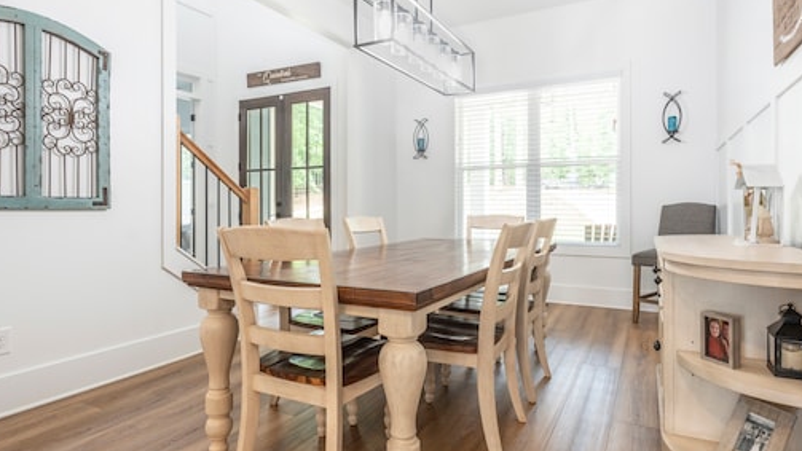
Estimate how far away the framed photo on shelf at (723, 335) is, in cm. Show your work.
Edges: (721, 312), (721, 363)
True span ~ 17.0 cm
Span in the image = 363 - 312 = 51 px
Focal length ~ 460 px
Depth = focal length * true span / span in the image = 460 * 17.0 / 51 = 153.3 cm
